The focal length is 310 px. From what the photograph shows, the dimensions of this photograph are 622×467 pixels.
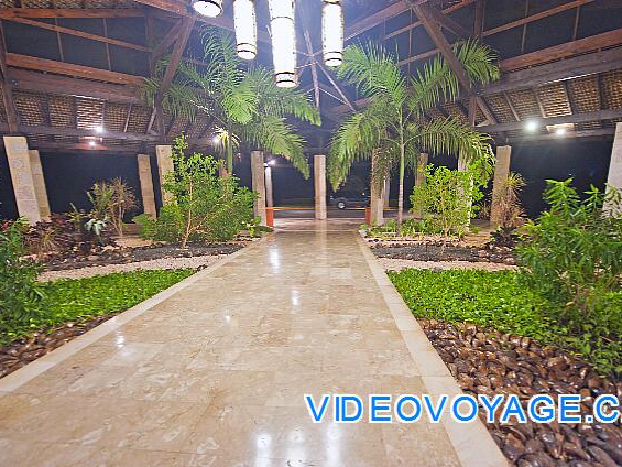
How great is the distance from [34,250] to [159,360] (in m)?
5.89

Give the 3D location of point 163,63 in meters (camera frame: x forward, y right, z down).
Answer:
(8.76, -4.14, -4.80)

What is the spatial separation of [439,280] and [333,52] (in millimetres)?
3435

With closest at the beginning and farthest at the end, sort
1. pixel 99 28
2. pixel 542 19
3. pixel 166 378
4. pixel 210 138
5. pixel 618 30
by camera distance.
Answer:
pixel 166 378 < pixel 618 30 < pixel 542 19 < pixel 99 28 < pixel 210 138

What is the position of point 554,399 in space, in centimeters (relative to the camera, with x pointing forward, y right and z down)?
(204, 167, 113)

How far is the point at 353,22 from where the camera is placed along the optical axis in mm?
8830

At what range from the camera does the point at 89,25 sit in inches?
339

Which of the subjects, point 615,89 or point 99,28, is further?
point 99,28

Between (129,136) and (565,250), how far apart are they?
11.0 metres

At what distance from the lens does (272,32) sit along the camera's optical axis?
3.24 meters

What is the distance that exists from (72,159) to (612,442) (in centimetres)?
1818

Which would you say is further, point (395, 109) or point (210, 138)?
point (210, 138)

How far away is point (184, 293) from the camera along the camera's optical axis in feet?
13.6

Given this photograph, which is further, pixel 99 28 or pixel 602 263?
pixel 99 28

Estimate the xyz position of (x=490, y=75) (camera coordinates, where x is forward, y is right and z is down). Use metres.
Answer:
(7.57, 4.54, -3.99)

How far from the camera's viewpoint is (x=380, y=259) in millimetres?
6114

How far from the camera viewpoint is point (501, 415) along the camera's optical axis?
72.7 inches

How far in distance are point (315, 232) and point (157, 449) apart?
860 cm

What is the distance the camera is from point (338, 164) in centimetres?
811

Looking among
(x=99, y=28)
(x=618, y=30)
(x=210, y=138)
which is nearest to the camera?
(x=618, y=30)

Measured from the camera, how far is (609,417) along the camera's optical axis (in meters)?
1.86

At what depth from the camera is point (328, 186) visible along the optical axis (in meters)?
22.0

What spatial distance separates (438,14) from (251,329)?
8484 millimetres
